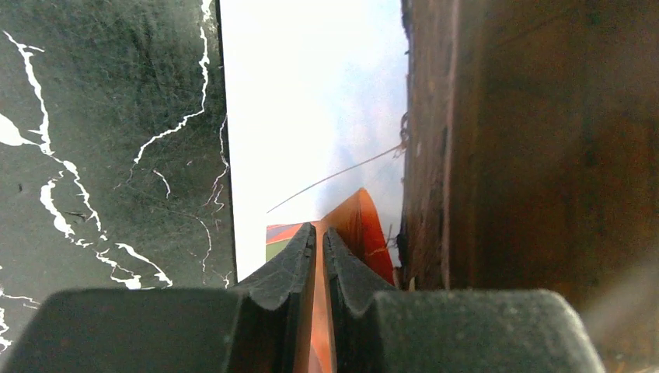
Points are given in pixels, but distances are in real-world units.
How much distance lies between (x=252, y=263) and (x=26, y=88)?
13.2cm

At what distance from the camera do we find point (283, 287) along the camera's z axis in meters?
0.080

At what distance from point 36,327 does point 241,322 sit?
0.019 metres

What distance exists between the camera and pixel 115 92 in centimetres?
10.8

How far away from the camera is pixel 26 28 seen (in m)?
0.088

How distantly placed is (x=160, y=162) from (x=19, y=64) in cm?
5.0

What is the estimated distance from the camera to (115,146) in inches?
4.65

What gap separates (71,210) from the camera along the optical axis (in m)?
0.126

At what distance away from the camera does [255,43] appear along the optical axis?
117mm

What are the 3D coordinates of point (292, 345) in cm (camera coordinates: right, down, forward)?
(-0.7, 3.3, 7.1)

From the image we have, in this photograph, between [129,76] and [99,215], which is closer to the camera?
[129,76]

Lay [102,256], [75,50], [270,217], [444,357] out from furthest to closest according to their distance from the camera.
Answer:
[270,217] → [102,256] → [75,50] → [444,357]

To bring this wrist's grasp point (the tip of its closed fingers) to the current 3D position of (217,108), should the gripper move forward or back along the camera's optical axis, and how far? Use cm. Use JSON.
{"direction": "back", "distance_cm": 2.2}

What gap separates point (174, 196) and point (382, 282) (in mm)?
100

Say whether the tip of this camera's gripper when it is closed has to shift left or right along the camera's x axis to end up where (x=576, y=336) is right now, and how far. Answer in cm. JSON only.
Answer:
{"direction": "right", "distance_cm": 2.6}

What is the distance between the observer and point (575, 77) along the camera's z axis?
0.084 metres

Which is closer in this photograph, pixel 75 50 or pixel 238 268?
pixel 75 50

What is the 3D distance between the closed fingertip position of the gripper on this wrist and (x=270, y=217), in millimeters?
37

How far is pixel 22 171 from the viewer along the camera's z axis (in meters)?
0.109

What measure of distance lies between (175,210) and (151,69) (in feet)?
0.210

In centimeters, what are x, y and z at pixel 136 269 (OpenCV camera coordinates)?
(-9.0, 3.8, 16.0)

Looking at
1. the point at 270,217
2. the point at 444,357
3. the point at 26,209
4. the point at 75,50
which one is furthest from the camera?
the point at 270,217

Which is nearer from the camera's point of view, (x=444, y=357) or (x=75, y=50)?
(x=444, y=357)

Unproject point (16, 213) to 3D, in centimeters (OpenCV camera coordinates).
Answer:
(-10.8, 0.8, 11.7)

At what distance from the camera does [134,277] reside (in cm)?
16.2

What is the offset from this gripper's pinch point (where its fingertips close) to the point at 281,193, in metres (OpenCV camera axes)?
(-0.018, -0.016, 0.018)

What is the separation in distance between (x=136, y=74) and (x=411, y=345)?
11.5 centimetres
